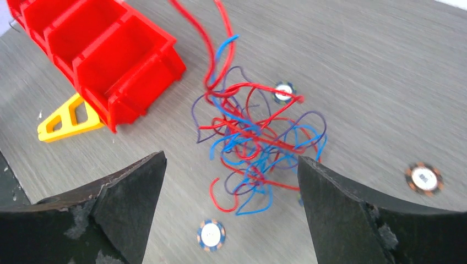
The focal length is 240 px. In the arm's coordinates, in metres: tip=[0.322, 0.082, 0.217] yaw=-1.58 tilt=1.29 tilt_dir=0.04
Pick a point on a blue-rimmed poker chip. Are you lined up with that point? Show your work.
Blue-rimmed poker chip: at (211, 231)
Going straight down, the gripper lands at: (259, 201)
Offset right in the image ≈ -0.069 m
Offset up in the image ≈ -0.039 m
Image right, in the arm's axes = (cos(yaw), sin(yaw)) = (cos(-1.58), sin(-1.58)) = (-0.009, -1.000)
Image up, in the arm's axes = (-sin(yaw), cos(yaw)) = (1.000, -0.009)
Move = offset right × image right + offset up × image up = -0.069 × (-0.009, -1.000) + (-0.039) × (1.000, -0.009) = (-0.038, 0.069) m
Goal = tip + move = (0.322, 0.082) + (-0.038, 0.069) = (0.284, 0.151) m
Distance to move = √((-0.038)² + 0.069²) = 0.079 m
Lined up (within 0.02 m)? 0.079 ≥ 0.02, so no
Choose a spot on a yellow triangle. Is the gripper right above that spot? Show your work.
Yellow triangle: at (64, 115)
Going straight down, the gripper lands at: (259, 201)
Offset right in the image ≈ -0.363 m
Offset up in the image ≈ 0.164 m
Image right, in the arm's axes = (cos(yaw), sin(yaw)) = (cos(-1.58), sin(-1.58)) = (-0.009, -1.000)
Image up, in the arm's axes = (-sin(yaw), cos(yaw)) = (1.000, -0.009)
Move = offset right × image right + offset up × image up = -0.363 × (-0.009, -1.000) + 0.164 × (1.000, -0.009) = (0.167, 0.362) m
Goal = tip + move = (0.322, 0.082) + (0.167, 0.362) = (0.489, 0.444) m
Distance to move = √(0.167² + 0.362²) = 0.399 m
Lined up (within 0.02 m)? 0.399 ≥ 0.02, so no
